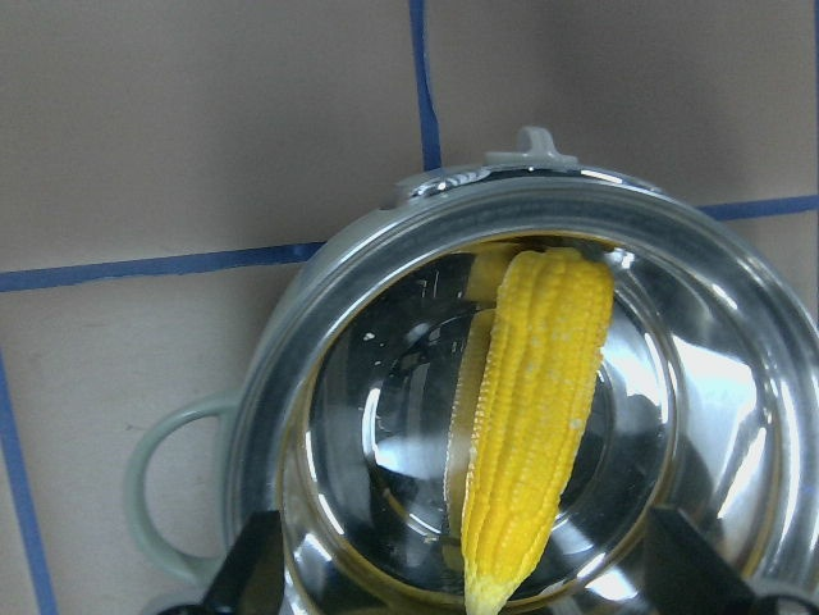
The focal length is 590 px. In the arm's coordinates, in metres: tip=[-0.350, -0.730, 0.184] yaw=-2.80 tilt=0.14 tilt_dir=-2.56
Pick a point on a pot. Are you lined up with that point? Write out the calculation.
Pot: at (732, 434)
Spot straight below the gripper: (403, 402)
Offset right in the image ≈ 0.142 m
Offset up in the image ≈ -0.009 m
Image right, in the arm's axes = (cos(yaw), sin(yaw)) = (cos(-2.80), sin(-2.80)) = (-0.942, -0.335)
Image up, in the arm's axes = (-sin(yaw), cos(yaw)) = (0.335, -0.942)
Move = offset right · image right + offset up · image up = 0.142 · (-0.942, -0.335) + (-0.009) · (0.335, -0.942) = (-0.137, -0.039) m
Goal = tip + move = (-0.350, -0.730) + (-0.137, -0.039) = (-0.487, -0.769) m
Distance to move = √((-0.137)² + (-0.039)²) = 0.142 m
Lined up (within 0.02 m)? 0.142 ≥ 0.02, so no
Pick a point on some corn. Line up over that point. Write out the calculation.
Corn: at (556, 295)
Spot straight below the gripper: (403, 402)
Offset right in the image ≈ 0.058 m
Offset up in the image ≈ 0.056 m
Image right, in the arm's axes = (cos(yaw), sin(yaw)) = (cos(-2.80), sin(-2.80)) = (-0.942, -0.335)
Image up, in the arm's axes = (-sin(yaw), cos(yaw)) = (0.335, -0.942)
Move = offset right · image right + offset up · image up = 0.058 · (-0.942, -0.335) + 0.056 · (0.335, -0.942) = (-0.036, -0.072) m
Goal = tip + move = (-0.350, -0.730) + (-0.036, -0.072) = (-0.386, -0.802) m
Distance to move = √((-0.036)² + (-0.072)²) = 0.080 m
Lined up before the move (within 0.02 m)? 0.080 ≥ 0.02, so no
